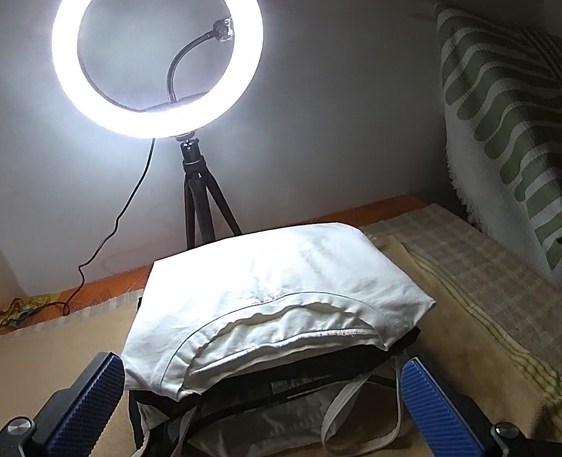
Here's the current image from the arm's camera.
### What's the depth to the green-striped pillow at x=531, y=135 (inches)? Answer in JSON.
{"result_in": 16.8}

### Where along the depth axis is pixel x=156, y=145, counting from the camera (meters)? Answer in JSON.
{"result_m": 0.493}

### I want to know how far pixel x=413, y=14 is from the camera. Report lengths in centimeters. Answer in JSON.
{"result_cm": 55.8}

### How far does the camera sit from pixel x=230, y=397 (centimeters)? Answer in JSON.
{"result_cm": 25.2}

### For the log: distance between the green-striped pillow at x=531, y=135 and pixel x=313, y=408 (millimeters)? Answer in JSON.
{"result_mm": 522}

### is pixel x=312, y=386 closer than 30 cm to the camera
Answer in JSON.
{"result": true}

